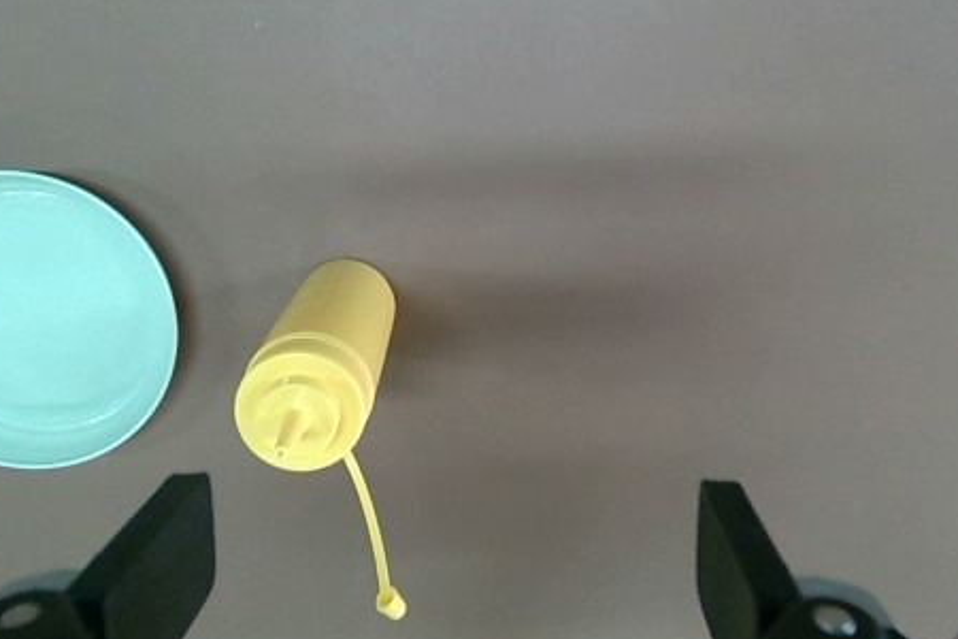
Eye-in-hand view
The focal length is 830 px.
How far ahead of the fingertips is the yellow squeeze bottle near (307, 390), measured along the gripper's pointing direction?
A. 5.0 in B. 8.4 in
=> B.
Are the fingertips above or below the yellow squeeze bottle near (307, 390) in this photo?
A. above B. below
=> B.
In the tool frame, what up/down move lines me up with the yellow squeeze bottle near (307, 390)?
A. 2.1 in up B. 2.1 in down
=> B.
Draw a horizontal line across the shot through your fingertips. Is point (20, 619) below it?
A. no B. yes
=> B.
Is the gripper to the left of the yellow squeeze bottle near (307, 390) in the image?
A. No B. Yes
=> A.
